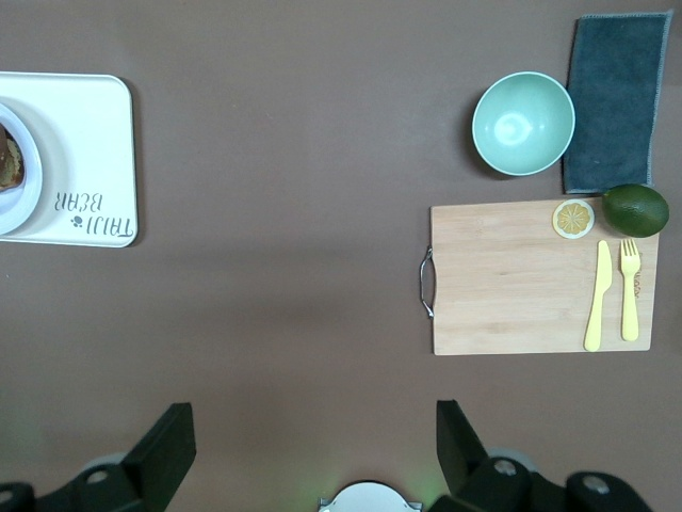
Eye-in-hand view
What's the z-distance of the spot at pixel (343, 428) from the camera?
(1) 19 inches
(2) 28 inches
(2) 28 inches
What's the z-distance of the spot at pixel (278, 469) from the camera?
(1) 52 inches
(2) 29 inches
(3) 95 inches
(2) 29 inches
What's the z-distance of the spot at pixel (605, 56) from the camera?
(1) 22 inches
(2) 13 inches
(1) 22 inches
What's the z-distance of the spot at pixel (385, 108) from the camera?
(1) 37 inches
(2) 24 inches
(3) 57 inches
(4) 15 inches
(2) 24 inches
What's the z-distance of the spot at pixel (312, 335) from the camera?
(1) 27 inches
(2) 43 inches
(1) 27 inches
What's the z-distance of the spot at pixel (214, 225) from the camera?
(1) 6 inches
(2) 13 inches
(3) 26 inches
(3) 26 inches
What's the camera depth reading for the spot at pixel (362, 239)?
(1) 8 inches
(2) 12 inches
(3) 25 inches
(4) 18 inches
(3) 25 inches
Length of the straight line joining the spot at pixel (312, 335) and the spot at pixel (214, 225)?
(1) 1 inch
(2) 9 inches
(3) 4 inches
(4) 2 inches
(2) 9 inches
